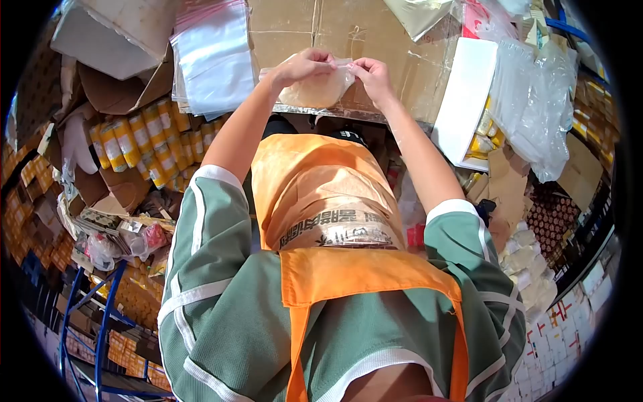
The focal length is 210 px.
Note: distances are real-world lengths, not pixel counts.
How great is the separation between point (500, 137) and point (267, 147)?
2.676 ft

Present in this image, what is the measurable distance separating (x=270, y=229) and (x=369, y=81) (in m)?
0.37

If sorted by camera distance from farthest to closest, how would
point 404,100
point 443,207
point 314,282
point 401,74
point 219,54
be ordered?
point 404,100 > point 401,74 > point 219,54 > point 443,207 > point 314,282

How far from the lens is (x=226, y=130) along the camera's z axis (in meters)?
0.30

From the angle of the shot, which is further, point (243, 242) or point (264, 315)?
point (243, 242)

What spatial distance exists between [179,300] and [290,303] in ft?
0.35

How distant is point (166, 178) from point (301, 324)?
1.16 meters

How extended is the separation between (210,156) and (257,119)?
99 millimetres

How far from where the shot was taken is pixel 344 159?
52.6 cm

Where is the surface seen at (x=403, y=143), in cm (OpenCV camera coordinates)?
(17.1, -8.8, 36.3)

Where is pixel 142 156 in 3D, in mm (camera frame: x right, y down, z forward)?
(-864, -164, 757)

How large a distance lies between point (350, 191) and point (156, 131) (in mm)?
954

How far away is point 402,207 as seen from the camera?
35.48 inches

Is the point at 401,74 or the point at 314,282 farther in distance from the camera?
the point at 401,74

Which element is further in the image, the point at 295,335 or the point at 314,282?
the point at 314,282

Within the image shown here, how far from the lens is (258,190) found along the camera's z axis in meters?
0.52

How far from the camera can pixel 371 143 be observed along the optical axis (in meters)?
1.04

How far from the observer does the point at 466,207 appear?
0.29 metres

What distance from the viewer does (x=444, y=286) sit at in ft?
0.58

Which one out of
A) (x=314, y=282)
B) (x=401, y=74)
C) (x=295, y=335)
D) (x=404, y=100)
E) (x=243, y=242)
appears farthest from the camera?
(x=404, y=100)

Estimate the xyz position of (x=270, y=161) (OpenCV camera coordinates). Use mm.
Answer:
(-117, -74, 534)

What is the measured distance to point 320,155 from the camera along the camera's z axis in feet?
1.70

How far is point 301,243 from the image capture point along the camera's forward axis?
34.7 centimetres
